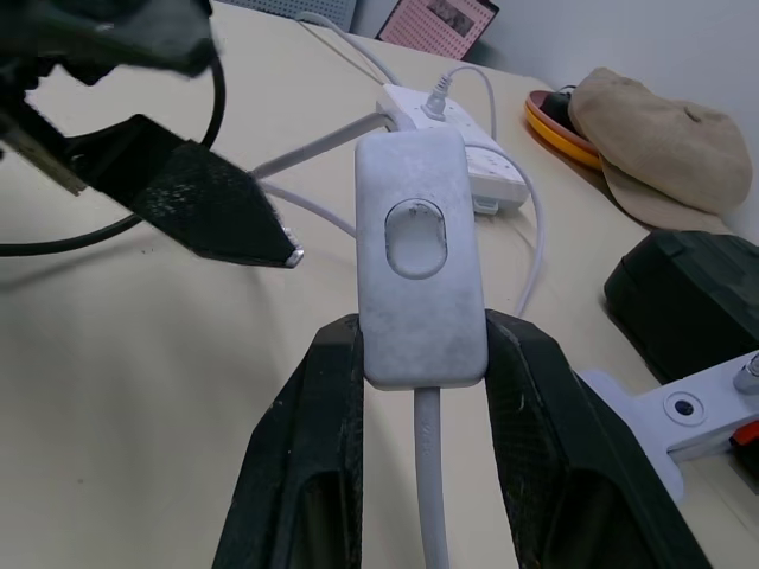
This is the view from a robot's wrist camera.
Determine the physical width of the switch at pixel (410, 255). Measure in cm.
My estimate is 1.2 cm.
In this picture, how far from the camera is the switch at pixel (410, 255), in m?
Around 0.093 m.
